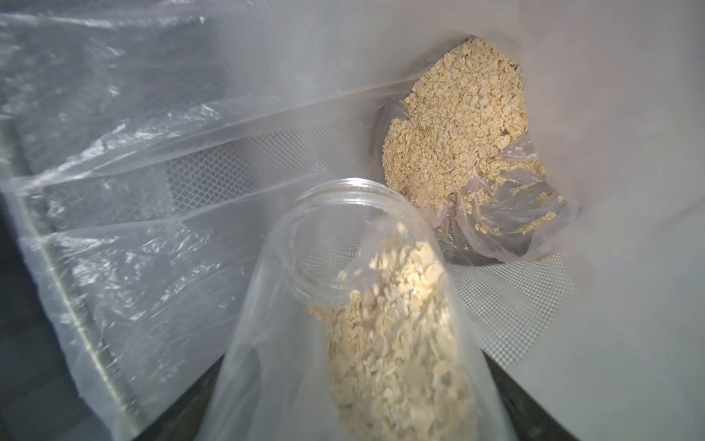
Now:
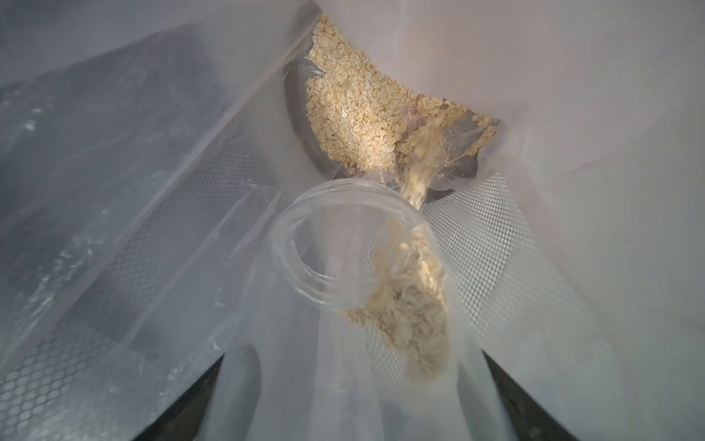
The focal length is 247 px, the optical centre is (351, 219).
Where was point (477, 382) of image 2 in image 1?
on the gripper
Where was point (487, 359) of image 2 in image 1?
on the gripper
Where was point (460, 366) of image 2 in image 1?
moved
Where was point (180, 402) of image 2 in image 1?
on the gripper
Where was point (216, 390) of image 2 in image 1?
on the gripper
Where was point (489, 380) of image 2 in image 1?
on the gripper
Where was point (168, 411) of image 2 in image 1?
on the gripper
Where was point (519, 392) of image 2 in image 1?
on the gripper
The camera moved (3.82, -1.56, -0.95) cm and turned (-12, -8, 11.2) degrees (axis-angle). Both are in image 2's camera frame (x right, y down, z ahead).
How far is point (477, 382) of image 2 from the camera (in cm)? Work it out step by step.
Match in image 1: it moves with the camera, so can't triangulate
Depth by eye ~ 8.3 cm
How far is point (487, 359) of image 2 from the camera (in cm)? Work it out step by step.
Match in image 1: it moves with the camera, so can't triangulate
Depth by eye ~ 8.2 cm
